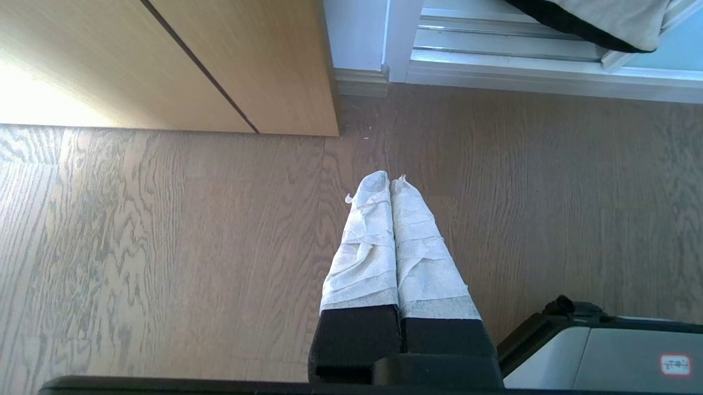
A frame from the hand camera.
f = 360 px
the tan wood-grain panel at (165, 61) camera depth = 44 centimeters
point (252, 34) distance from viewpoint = 37 centimeters
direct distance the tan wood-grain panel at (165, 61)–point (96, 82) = 15 centimeters
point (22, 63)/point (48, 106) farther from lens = point (48, 106)
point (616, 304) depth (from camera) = 66 centimeters
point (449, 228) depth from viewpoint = 68 centimeters
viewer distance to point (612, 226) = 68 centimeters
